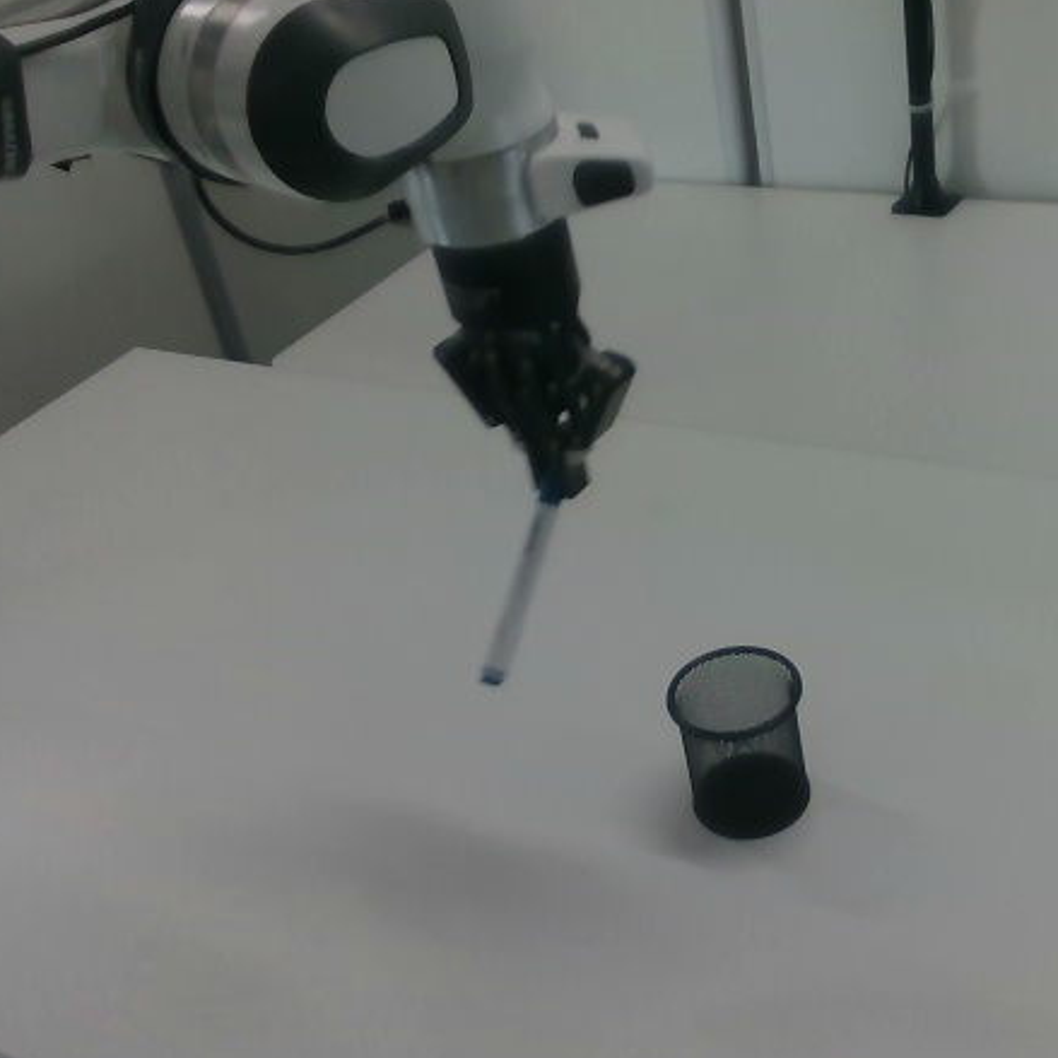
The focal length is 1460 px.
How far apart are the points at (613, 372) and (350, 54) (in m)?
0.236
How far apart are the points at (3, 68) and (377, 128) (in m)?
0.164
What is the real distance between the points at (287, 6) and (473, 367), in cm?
27.1
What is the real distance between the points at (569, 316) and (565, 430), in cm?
7.5
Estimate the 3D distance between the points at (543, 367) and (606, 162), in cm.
12.7
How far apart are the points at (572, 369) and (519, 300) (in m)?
0.056
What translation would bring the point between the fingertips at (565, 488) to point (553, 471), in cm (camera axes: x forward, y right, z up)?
-0.1, -0.7, 1.0
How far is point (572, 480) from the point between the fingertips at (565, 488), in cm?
2.0
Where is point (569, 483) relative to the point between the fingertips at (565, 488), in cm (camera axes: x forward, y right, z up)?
-1.9, 0.5, 0.3
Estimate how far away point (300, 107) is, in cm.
63.5
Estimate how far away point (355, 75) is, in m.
0.640
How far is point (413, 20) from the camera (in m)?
0.660
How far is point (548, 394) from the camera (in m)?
0.832
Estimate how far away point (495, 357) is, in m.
0.829
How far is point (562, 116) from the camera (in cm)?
79.3
